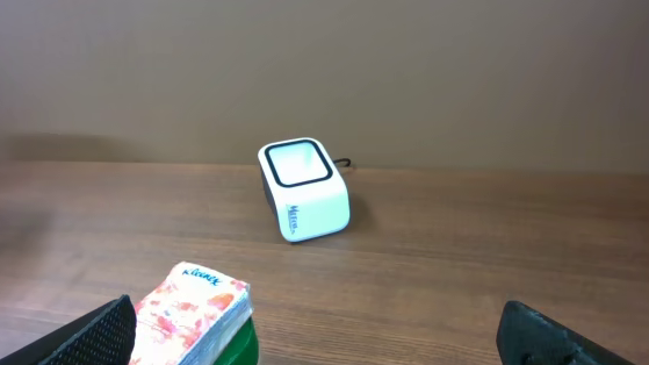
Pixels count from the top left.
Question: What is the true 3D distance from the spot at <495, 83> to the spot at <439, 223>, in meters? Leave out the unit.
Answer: 0.229

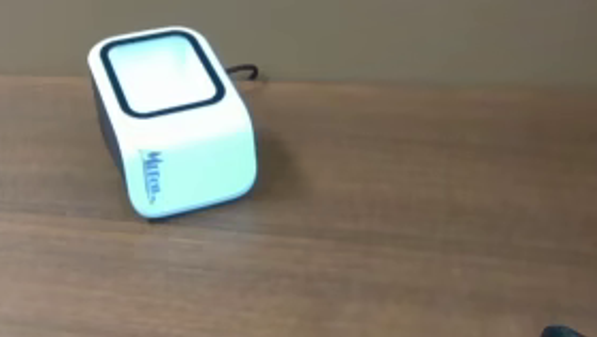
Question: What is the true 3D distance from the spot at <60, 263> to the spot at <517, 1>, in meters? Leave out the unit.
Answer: 0.414

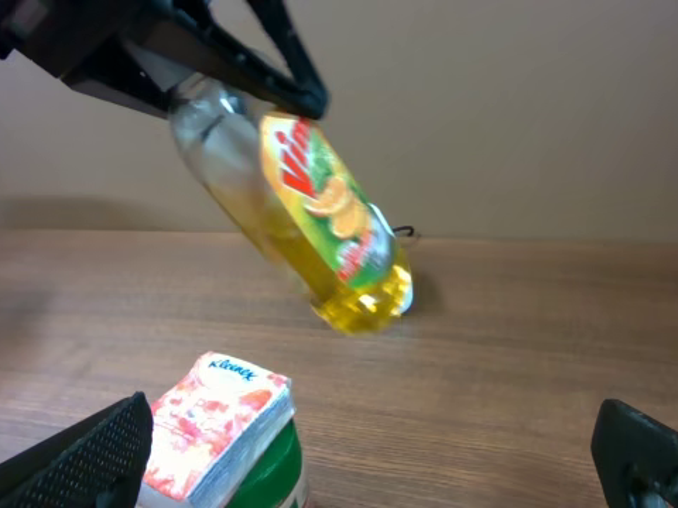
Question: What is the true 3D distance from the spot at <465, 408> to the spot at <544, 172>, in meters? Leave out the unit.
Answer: 0.341

